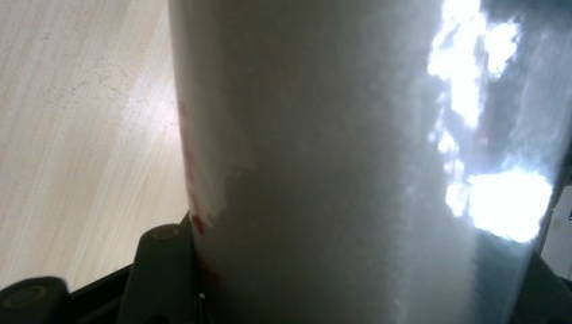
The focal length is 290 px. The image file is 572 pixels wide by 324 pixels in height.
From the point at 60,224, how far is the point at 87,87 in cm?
9.8

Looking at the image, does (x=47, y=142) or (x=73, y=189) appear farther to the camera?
(x=73, y=189)

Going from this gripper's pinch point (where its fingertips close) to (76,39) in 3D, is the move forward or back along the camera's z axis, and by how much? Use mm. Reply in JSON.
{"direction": "forward", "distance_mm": 56}

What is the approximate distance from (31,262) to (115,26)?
16.5cm

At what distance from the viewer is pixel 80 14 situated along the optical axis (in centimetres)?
16.6

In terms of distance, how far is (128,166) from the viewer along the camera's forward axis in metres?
0.257

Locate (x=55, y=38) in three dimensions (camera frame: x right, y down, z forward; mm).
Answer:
(-124, -67, 157)

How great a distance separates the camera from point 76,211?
21.4 cm

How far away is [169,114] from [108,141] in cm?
8.4

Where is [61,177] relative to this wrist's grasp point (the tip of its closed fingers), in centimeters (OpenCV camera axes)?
(-15.6, 0.1, 7.9)

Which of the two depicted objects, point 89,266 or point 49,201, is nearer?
point 49,201

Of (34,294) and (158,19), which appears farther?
(158,19)

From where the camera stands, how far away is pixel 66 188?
19.8cm

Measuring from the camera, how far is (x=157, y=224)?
0.347m

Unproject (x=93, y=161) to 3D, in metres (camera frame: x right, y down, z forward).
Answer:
(-0.141, -0.001, 0.215)

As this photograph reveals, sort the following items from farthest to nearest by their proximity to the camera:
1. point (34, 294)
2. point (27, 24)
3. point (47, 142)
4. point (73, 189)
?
1. point (73, 189)
2. point (47, 142)
3. point (27, 24)
4. point (34, 294)

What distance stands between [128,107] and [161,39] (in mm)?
65

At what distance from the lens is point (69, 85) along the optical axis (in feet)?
0.573

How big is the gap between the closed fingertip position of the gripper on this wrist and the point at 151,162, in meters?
0.230

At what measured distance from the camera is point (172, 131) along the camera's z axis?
1.032ft

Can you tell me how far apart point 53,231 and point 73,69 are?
0.365ft

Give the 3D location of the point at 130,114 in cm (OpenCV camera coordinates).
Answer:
(-12.6, -4.0, 23.8)

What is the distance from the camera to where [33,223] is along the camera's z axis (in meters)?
0.182

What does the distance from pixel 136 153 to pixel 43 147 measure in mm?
92

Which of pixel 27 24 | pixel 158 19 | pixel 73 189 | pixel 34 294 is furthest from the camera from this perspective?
pixel 158 19

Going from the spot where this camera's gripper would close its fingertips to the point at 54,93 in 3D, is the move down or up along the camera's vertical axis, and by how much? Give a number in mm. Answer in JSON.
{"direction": "up", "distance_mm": 48}

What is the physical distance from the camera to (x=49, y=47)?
0.510ft
